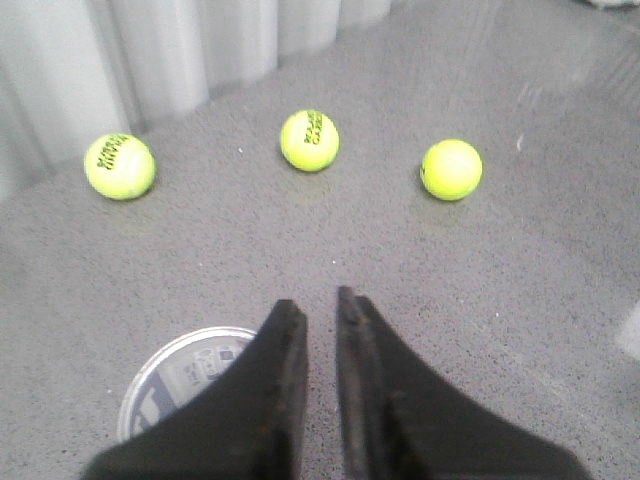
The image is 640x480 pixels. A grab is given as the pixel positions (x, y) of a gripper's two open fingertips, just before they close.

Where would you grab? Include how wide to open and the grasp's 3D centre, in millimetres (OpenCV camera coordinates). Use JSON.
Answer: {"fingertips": [[415, 177], [486, 168]], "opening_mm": 85, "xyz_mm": [145, -49, 544]}

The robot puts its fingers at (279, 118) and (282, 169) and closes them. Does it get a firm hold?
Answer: No

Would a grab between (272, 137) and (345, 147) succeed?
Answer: Yes

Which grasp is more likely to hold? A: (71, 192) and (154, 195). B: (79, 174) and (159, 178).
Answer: B

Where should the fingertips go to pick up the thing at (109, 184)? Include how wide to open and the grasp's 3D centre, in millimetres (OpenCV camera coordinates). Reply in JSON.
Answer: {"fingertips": [[78, 182], [163, 159]], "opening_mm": 86, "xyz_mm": [-205, -49, 510]}

